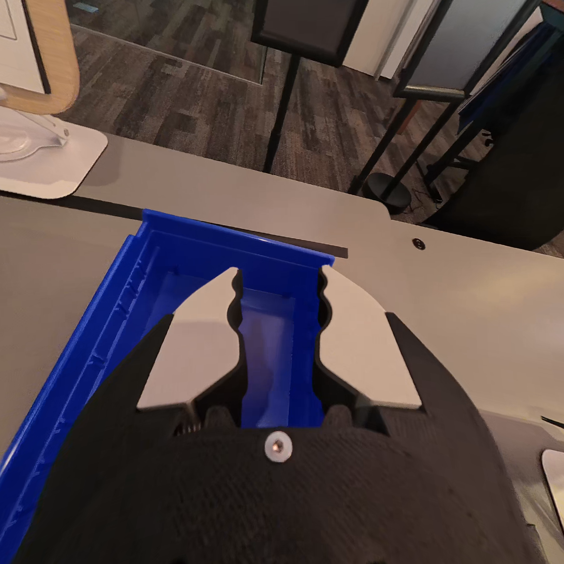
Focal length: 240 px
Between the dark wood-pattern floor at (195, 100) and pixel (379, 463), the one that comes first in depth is pixel (379, 463).
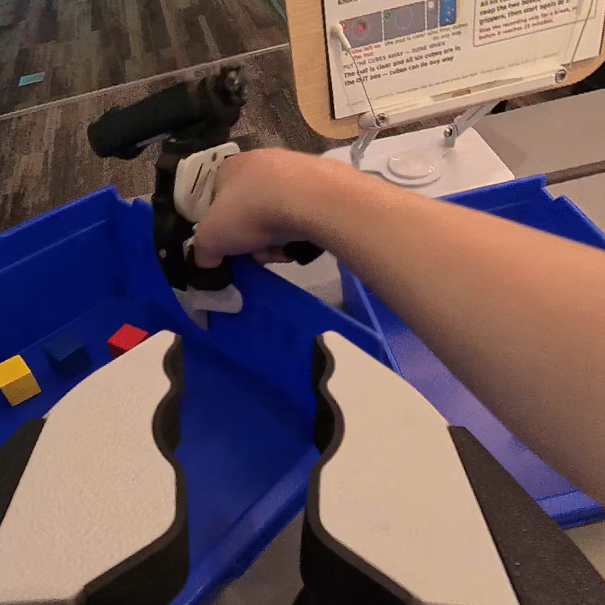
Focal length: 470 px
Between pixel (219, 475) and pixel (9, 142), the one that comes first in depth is pixel (219, 475).
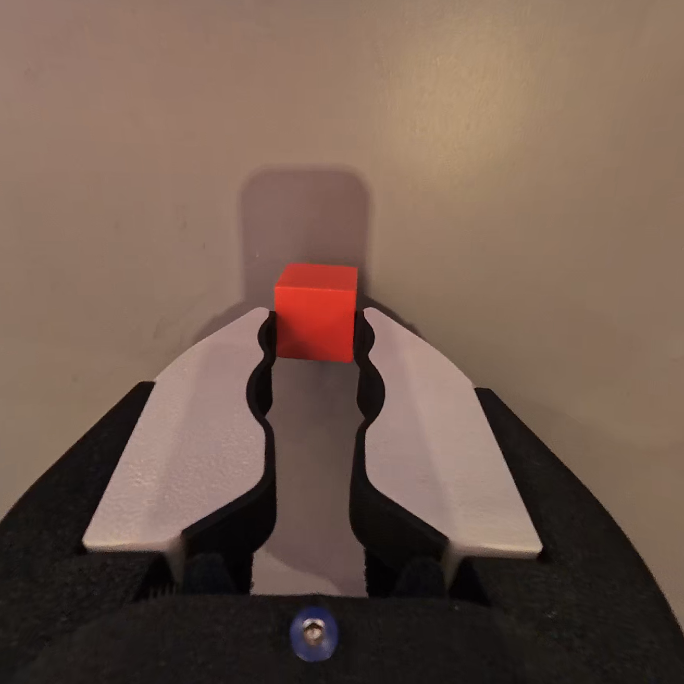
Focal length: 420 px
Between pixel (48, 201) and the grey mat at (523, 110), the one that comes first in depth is the grey mat at (523, 110).
